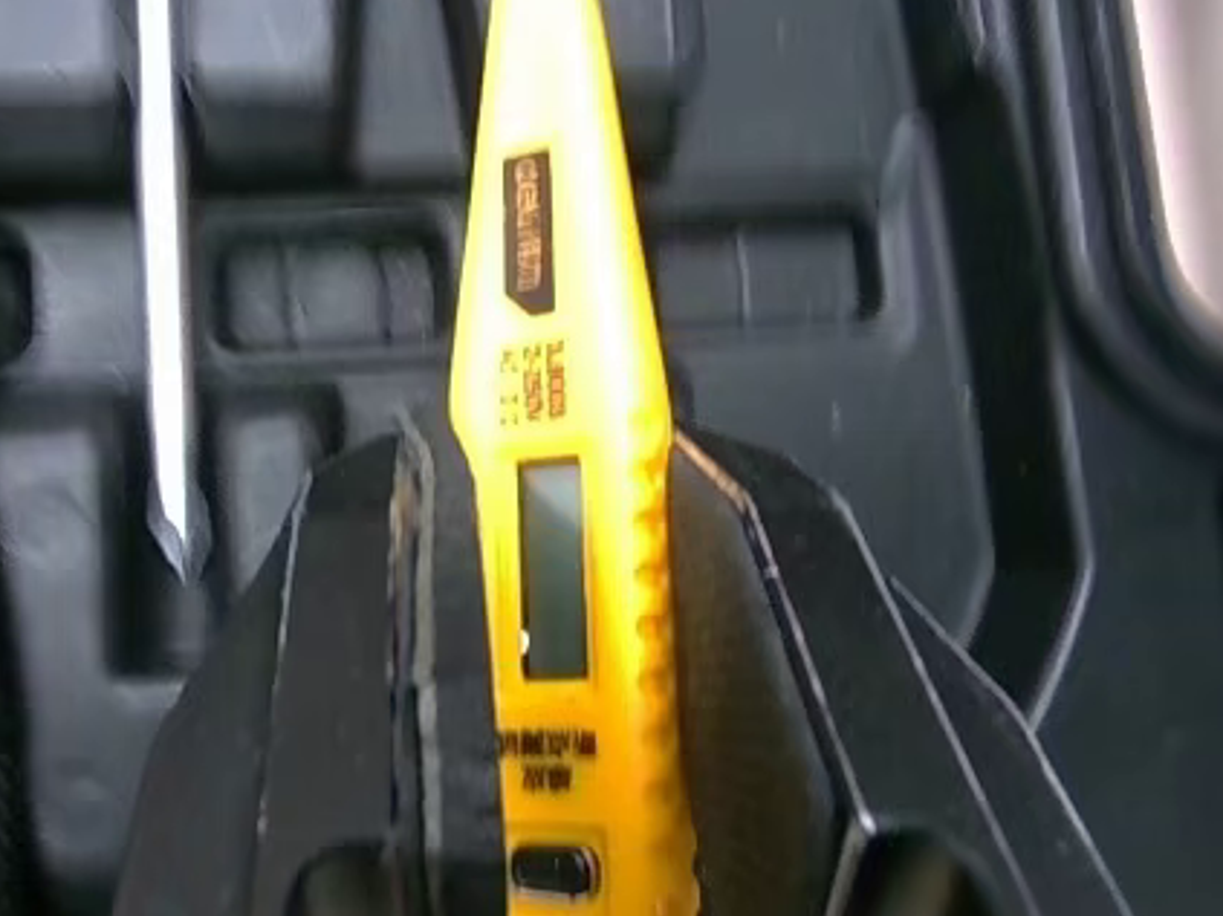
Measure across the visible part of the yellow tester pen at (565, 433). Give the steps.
Real size ≈ 1.8 cm
Endpoints: (460, 441), (673, 425)
Size in the image = √((673 − 460)² + (441 − 425)²) = 214 px
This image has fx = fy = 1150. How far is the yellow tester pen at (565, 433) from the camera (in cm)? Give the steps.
Distance = focal length × real size ÷ size in the image = 1150 × 1.8 ÷ 214 = 9.7 cm
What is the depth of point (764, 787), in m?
0.067
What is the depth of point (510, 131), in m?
0.104
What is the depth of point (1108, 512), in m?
0.114
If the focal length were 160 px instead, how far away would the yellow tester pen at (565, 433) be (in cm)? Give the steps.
Distance = focal length × real size ÷ size in the image = 160 × 1.8 ÷ 214 = 1.3 cm
